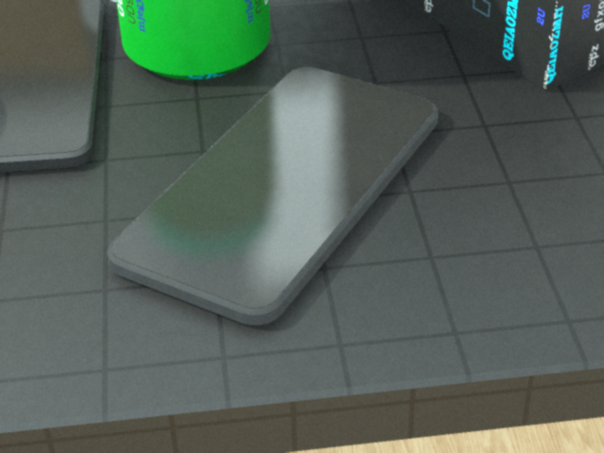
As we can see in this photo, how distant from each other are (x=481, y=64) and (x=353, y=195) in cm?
12.6

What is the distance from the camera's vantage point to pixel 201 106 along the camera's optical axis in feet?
1.749

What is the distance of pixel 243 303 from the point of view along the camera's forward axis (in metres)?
0.421

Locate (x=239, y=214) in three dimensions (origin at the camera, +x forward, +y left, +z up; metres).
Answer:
(0.459, 0.024, 0.005)

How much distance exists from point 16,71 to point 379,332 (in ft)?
0.752

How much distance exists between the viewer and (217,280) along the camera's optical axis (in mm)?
430

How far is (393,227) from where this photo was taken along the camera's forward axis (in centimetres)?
46.4

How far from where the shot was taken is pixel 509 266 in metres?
0.445

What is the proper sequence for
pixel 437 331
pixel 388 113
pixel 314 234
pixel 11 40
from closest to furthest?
pixel 437 331 < pixel 314 234 < pixel 388 113 < pixel 11 40

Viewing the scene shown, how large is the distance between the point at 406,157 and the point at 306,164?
43 millimetres

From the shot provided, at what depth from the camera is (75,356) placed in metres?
0.414

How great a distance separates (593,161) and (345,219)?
4.49 inches

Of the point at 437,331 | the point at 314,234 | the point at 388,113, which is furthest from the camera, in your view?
the point at 388,113

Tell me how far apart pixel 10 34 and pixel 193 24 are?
0.337 feet

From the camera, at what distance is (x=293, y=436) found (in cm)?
40.9

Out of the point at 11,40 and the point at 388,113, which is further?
the point at 11,40

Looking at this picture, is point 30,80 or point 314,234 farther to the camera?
point 30,80

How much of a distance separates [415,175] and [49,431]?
186mm

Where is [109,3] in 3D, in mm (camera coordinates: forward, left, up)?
(608, 99, 115)

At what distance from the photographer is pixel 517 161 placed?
1.626 ft

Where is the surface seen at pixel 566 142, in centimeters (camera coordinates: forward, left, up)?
(50.6, -11.3, 3.6)

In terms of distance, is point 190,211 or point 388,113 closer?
point 190,211

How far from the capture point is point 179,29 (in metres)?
0.527
